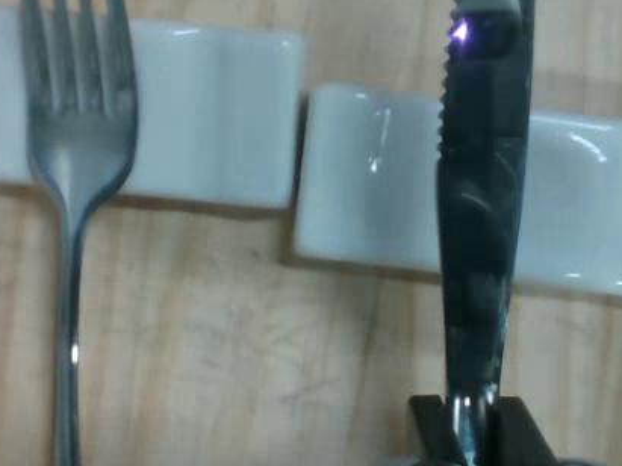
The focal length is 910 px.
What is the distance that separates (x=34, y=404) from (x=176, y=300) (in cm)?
4.8

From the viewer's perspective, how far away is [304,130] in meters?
0.233

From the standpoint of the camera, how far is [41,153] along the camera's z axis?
0.742ft

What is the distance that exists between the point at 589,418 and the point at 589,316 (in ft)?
0.092

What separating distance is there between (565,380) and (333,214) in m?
0.080

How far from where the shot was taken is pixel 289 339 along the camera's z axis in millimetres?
245

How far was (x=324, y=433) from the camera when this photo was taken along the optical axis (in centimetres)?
24.7

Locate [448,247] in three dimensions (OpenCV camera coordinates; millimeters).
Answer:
(26, 3, 169)

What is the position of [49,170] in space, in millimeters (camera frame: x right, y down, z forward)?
(-64, -15, 227)

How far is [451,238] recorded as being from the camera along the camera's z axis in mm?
169

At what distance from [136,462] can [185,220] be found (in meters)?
0.068

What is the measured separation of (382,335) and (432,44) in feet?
0.253

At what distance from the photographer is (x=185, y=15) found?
239 millimetres

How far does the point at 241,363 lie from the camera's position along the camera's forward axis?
24.6 cm

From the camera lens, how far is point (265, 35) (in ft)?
0.726

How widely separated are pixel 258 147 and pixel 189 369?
65mm

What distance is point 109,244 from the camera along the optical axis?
0.244 meters

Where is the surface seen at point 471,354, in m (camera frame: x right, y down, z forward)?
(0.030, 0.023, 0.171)
